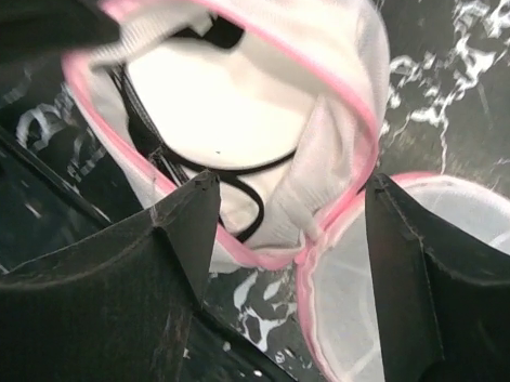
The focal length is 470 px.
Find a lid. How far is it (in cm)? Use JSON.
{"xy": [337, 306], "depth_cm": 28.7}
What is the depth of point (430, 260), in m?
0.075
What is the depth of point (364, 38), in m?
0.267
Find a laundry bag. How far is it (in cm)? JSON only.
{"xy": [237, 87], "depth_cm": 26.8}
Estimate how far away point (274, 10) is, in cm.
24.7
